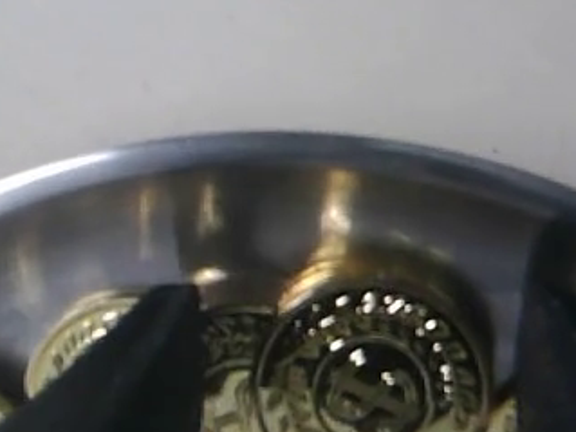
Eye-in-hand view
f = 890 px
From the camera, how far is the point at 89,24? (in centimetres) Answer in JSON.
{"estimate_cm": 12.9}
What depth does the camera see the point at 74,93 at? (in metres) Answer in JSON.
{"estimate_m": 0.132}
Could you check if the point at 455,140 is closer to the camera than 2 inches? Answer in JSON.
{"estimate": false}
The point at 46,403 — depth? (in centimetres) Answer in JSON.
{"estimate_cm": 8.9}
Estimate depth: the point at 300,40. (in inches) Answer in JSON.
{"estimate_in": 4.9}
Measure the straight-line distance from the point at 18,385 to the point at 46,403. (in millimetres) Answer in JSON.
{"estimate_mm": 56}
